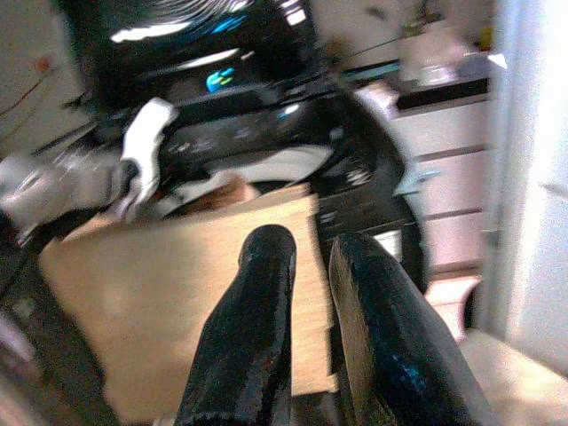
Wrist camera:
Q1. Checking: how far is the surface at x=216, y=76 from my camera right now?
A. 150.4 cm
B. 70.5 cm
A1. B. 70.5 cm

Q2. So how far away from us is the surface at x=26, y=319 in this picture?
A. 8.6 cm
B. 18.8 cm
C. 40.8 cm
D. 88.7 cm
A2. C. 40.8 cm

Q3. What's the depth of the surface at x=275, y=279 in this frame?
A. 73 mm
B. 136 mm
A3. A. 73 mm

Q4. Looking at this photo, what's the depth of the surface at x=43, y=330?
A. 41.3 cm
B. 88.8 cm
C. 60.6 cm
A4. A. 41.3 cm

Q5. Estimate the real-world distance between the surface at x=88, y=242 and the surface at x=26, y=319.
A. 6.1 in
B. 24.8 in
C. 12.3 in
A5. A. 6.1 in

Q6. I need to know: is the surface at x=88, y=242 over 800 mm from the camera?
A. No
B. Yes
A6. A. No

